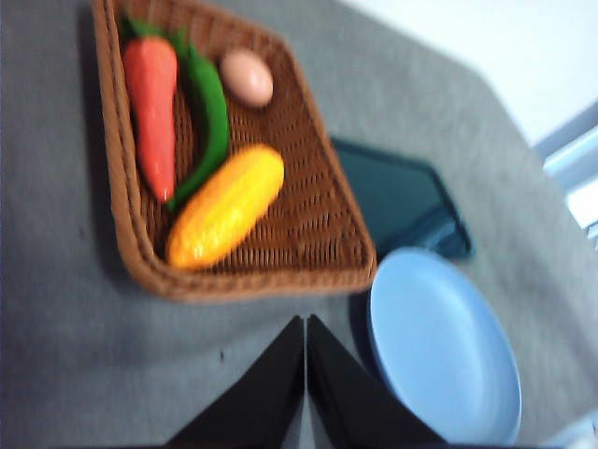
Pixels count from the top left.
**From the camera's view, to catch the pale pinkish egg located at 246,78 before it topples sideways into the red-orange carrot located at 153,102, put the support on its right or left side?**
left

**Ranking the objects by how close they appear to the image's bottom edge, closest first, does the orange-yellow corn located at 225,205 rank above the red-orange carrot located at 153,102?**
yes

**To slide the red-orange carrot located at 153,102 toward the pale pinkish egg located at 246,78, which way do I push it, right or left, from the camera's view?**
right

